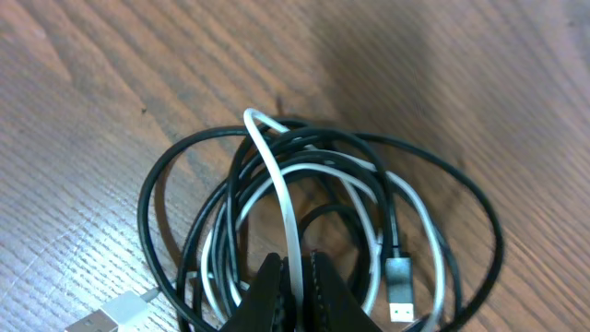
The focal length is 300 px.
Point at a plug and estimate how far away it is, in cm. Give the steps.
Pixel: (398, 264)
Edge pixels: (387, 290), (412, 288)
Size in pixels = √((412 − 387)² + (290 − 288)²) = 25 px
True size ≈ 1.4 cm
Distance from the camera = focal length × true size / size in pixels = 300 × 1.4 / 25 = 16.8 cm
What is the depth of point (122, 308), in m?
0.12
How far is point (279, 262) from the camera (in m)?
0.08
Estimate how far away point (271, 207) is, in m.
0.16
